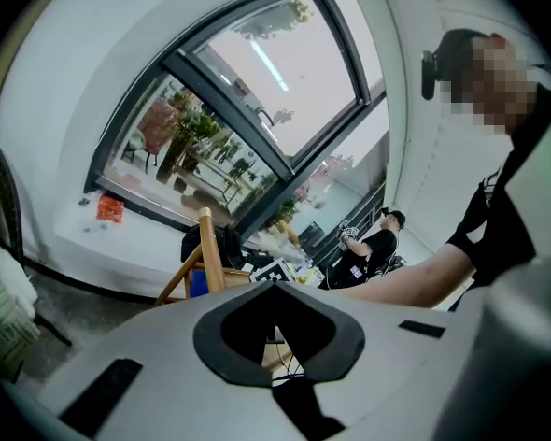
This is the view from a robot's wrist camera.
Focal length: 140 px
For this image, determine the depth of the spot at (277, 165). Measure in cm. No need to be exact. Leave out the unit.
77
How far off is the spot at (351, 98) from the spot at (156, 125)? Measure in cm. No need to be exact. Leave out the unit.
119
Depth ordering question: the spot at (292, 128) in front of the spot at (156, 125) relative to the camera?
No.
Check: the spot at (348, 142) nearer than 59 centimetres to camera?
No.
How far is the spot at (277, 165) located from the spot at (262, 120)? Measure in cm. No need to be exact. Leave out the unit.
26
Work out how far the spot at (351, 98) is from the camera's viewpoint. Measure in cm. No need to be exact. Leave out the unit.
72
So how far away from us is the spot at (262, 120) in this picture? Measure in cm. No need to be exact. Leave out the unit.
60
